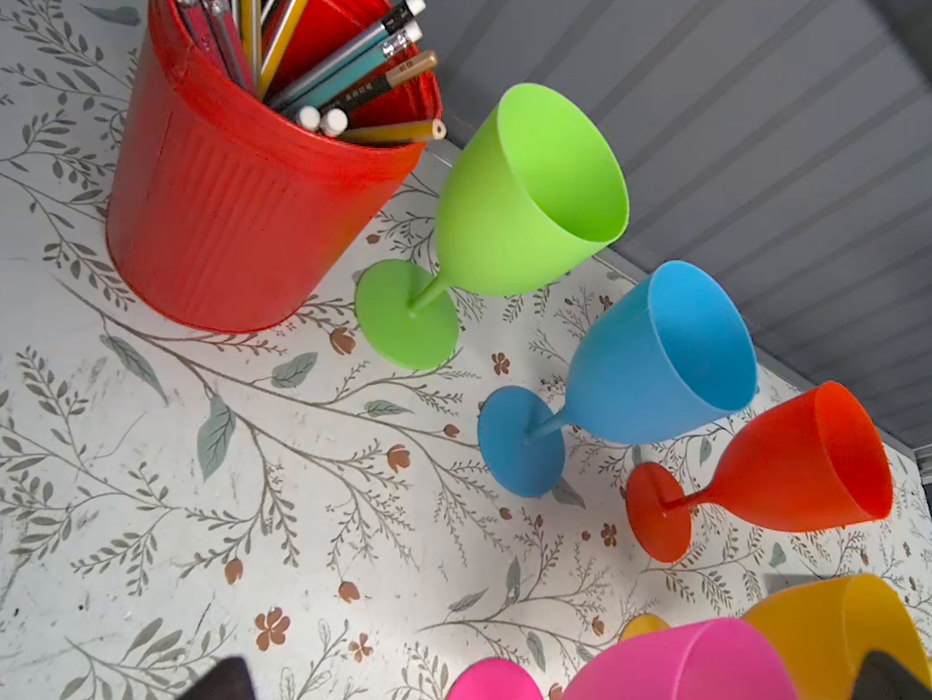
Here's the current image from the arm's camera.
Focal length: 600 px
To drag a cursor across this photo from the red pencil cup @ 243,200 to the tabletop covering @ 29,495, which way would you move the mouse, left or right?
left
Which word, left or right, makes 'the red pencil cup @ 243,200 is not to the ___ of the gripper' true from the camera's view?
right
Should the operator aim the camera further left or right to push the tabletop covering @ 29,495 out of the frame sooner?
right
